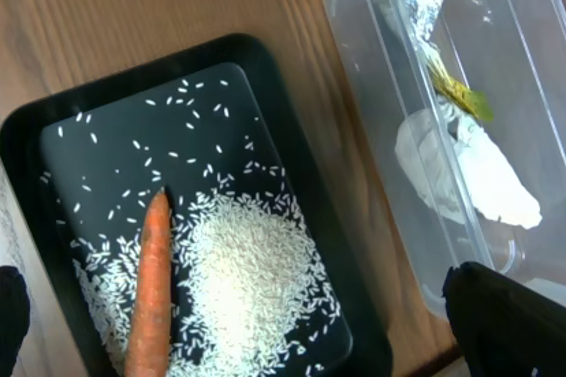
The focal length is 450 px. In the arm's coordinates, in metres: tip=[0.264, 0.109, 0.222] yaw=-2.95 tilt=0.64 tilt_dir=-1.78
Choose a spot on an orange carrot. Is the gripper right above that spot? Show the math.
Orange carrot: pixel (146, 309)
Going straight down, the gripper lands at: (141, 216)
Offset right in the image ≈ 0.005 m
Offset up in the image ≈ -0.059 m
Image right, in the arm's axes = (cos(yaw), sin(yaw)) = (cos(-2.95), sin(-2.95)) = (-0.982, -0.190)
Image up, in the arm's axes = (-sin(yaw), cos(yaw)) = (0.190, -0.982)
Move = offset right × image right + offset up × image up = 0.005 × (-0.982, -0.190) + (-0.059) × (0.190, -0.982) = (-0.016, 0.057) m
Goal = tip + move = (0.264, 0.109) + (-0.016, 0.057) = (0.248, 0.166) m
Distance to move = √((-0.016)² + 0.057²) = 0.059 m
Lined up (within 0.02 m)? 0.059 ≥ 0.02, so no
